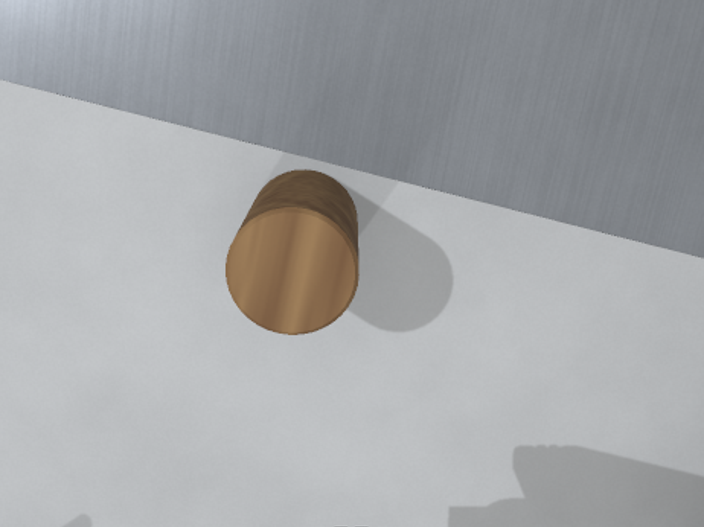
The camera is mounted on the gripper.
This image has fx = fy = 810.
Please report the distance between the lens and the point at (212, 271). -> about 22.9 cm
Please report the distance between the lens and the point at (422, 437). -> about 24.5 cm
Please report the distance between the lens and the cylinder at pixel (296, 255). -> about 17.8 cm
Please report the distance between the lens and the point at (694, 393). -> about 24.0 cm
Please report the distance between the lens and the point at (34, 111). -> about 21.6 cm
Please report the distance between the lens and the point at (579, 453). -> about 24.6 cm
